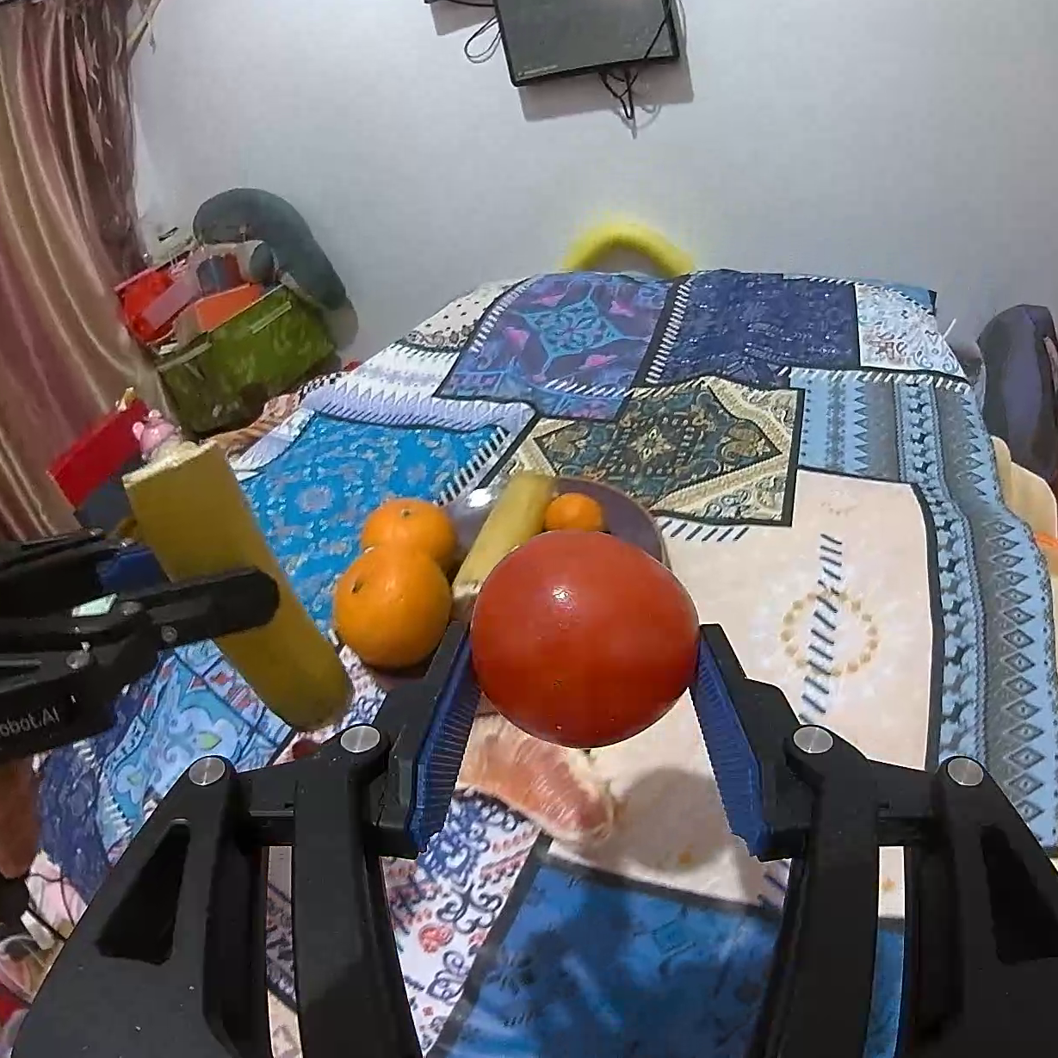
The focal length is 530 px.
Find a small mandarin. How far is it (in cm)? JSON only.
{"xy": [575, 513], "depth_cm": 31.8}
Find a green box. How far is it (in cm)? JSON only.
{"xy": [244, 361], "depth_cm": 125.4}
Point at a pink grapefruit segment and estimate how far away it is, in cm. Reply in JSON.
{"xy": [535, 779], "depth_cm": 20.4}
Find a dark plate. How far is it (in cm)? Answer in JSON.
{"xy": [640, 516], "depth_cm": 32.9}
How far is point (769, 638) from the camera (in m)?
0.261
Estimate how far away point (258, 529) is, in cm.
13.8
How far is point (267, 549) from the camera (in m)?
0.140
